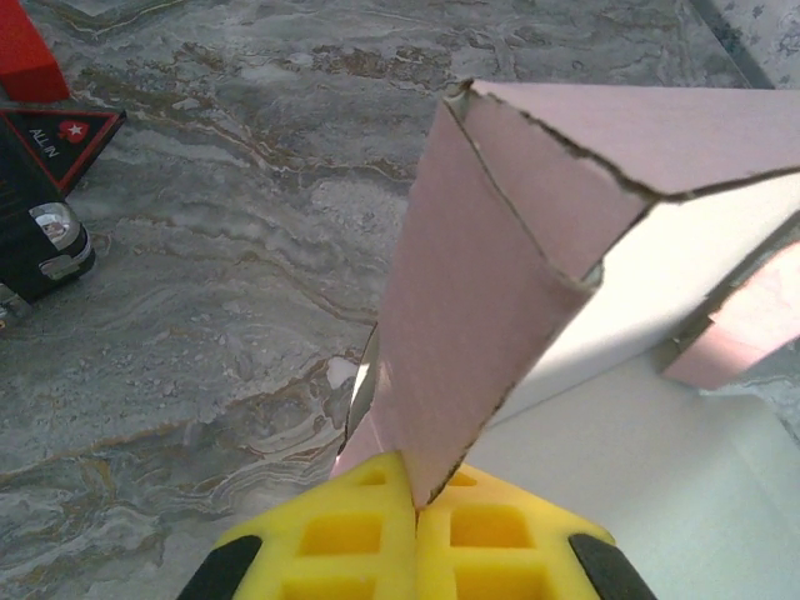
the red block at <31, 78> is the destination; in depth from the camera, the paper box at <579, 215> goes farther
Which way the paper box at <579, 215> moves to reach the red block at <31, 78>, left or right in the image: left.
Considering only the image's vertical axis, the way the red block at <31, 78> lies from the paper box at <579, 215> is up.
